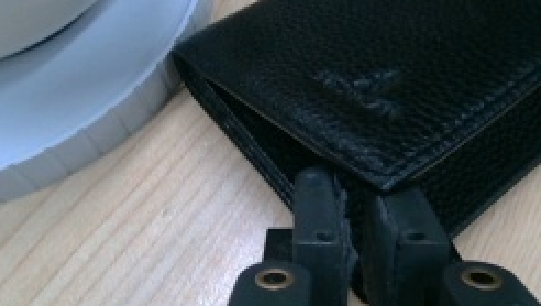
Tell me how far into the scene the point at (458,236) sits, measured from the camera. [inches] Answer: 4.9
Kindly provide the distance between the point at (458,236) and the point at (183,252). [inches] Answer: 3.0
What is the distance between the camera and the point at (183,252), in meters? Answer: 0.132
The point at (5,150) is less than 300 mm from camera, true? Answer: yes
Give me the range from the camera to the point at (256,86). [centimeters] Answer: 10.7
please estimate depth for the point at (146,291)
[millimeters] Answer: 127
